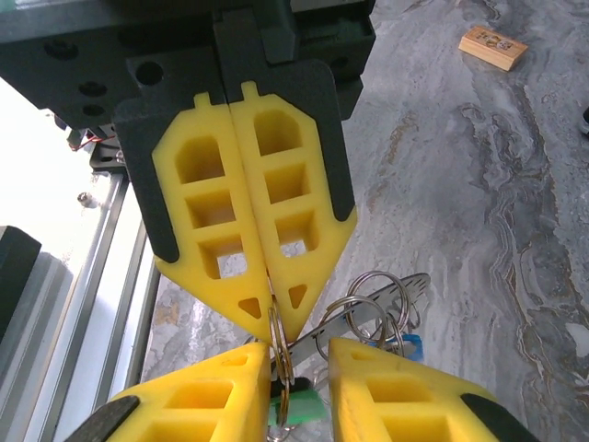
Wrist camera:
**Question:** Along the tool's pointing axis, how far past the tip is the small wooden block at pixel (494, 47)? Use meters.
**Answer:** 0.339

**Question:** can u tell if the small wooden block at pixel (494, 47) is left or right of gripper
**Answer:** right

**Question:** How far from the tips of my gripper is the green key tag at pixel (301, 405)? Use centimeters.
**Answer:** 1.4

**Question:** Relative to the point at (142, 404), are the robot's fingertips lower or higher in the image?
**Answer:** higher

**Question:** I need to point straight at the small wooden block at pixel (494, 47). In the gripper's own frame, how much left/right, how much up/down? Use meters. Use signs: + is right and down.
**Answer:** 0.206, -0.078

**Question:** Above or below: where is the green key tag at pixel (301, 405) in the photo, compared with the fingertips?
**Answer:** below

